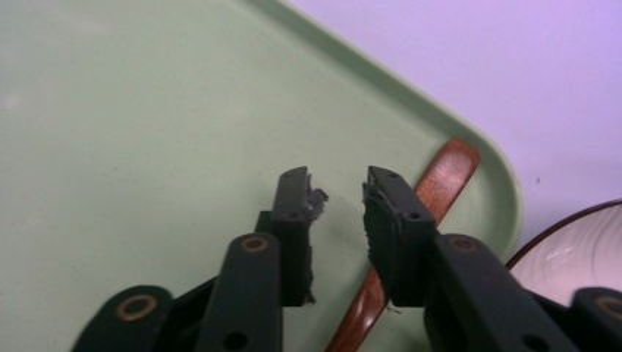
Depth of the wooden spoon near (x=439, y=182) from the viewer in mm?
Its depth is about 130 mm.

What's the distance between the wooden spoon near (x=439, y=182) and the green tray near (x=147, y=110) in mm?
Roughly 129 mm in a straight line.

From where this photo was taken, how far away is the green tray near (x=147, y=110) in mm?
Around 141 mm.

i need the depth for the point at (x=184, y=18)
In mm, please.
The depth is 154 mm.

how far the point at (x=191, y=181) from the point at (x=109, y=172)
In mm, please.
Around 35 mm.

